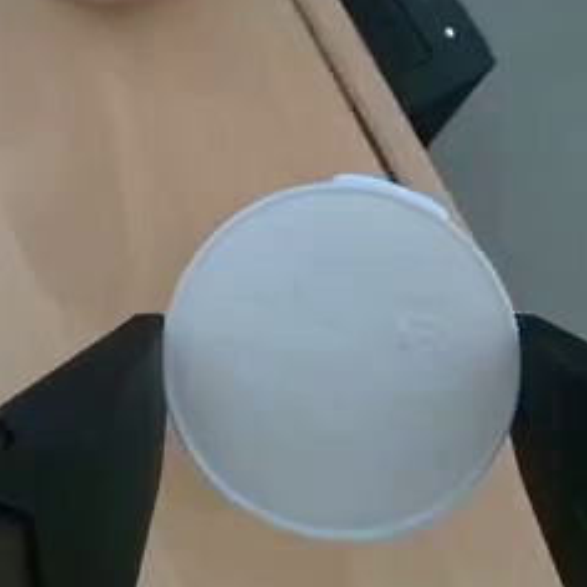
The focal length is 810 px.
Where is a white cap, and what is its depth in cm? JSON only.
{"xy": [342, 359], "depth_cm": 10.0}
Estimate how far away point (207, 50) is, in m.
0.192
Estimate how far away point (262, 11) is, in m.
0.194
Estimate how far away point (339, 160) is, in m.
0.189
